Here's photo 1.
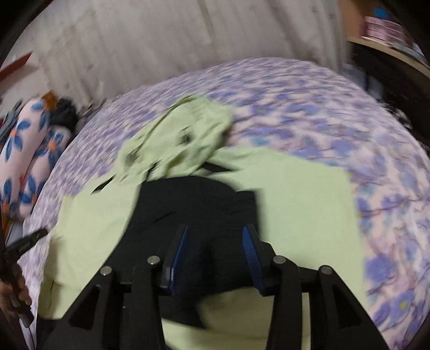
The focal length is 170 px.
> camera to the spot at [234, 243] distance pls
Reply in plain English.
I'd estimate 0.168 m.
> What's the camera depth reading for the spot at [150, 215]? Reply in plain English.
0.209 m from the camera.
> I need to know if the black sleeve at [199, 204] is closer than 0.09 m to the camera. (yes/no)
No.
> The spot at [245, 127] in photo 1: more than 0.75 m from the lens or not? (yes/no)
No.
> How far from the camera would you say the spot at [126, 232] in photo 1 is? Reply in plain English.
That's 0.205 m.
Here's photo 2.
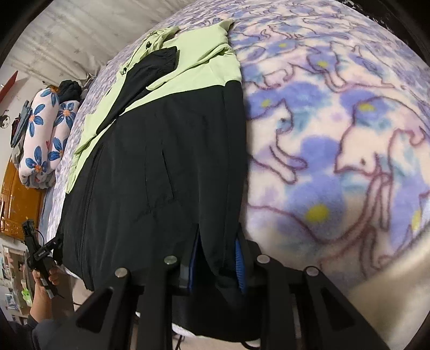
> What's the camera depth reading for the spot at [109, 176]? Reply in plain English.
I'd say 0.210 m.
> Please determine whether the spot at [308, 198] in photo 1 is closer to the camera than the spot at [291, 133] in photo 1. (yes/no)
Yes.
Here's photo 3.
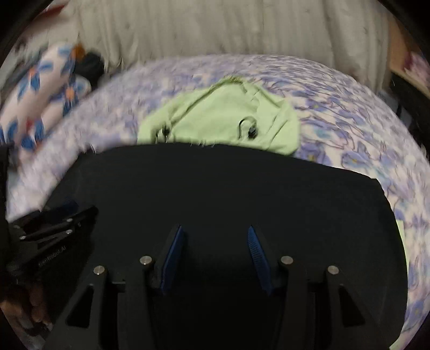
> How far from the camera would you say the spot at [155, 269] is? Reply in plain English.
The camera is 0.071 m from the spot at [155, 269].
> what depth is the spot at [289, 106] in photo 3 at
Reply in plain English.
Depth: 0.221 m.
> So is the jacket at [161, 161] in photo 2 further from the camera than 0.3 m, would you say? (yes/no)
No.
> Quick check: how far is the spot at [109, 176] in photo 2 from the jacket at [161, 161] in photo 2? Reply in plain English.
0.116 m
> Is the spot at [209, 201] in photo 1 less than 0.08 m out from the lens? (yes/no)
No.
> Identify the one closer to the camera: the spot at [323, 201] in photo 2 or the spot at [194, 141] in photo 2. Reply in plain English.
It's the spot at [323, 201] in photo 2.
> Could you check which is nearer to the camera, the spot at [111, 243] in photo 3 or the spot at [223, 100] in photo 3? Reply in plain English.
I'd say the spot at [111, 243] in photo 3.
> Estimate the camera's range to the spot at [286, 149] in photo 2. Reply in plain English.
I'd say 0.112 m.
